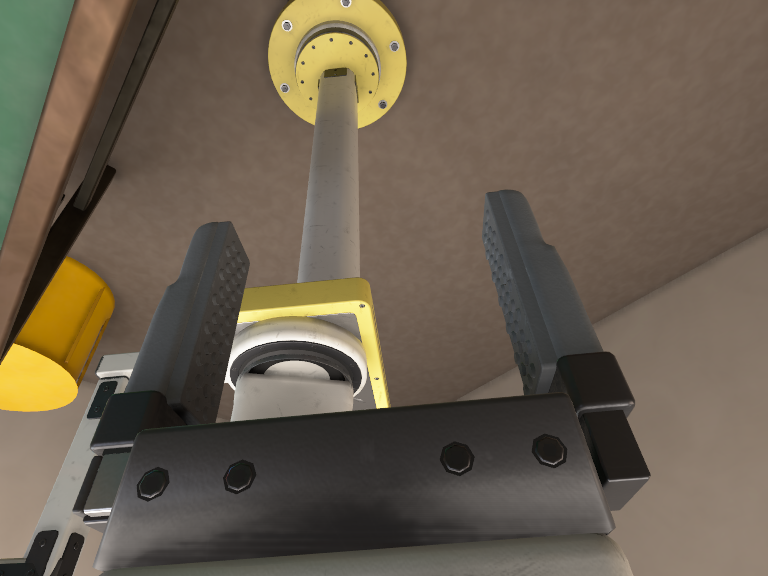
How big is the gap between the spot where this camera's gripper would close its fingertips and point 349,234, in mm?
592

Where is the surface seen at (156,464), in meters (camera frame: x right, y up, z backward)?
(-0.034, -0.027, -0.068)

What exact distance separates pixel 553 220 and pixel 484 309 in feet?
1.758

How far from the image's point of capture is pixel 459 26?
1.171 meters

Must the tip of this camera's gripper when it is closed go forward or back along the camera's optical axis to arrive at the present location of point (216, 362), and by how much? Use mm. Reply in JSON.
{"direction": "back", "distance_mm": 25}

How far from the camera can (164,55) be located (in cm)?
119.0

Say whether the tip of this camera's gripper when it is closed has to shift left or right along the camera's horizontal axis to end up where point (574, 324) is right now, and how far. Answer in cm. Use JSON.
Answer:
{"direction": "right", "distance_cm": 4.4}

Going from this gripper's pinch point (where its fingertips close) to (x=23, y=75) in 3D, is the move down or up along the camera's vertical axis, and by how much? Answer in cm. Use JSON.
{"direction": "up", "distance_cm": 17.2}

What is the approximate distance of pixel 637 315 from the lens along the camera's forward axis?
201.4 centimetres

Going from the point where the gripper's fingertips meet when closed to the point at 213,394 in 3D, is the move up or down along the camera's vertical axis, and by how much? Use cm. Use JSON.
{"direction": "down", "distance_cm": 4.1}

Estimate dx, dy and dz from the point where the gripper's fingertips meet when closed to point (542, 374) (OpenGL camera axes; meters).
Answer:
(0.037, -0.033, 0.043)

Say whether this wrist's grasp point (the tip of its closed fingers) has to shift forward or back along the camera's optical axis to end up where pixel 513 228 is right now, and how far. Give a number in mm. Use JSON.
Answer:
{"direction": "back", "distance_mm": 20}

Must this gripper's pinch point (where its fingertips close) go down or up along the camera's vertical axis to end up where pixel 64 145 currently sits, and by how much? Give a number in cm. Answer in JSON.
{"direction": "up", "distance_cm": 11.8}

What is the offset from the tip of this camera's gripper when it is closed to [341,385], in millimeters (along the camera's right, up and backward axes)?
(-34, -110, -304)

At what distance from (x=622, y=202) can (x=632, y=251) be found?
0.928 ft

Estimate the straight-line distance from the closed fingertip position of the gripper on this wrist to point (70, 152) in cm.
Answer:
44.1

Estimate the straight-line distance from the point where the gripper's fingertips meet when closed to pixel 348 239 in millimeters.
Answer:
582

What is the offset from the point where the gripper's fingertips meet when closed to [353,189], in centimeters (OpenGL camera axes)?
(-4.8, 15.8, -67.6)

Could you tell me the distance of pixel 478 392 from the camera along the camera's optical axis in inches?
100.51
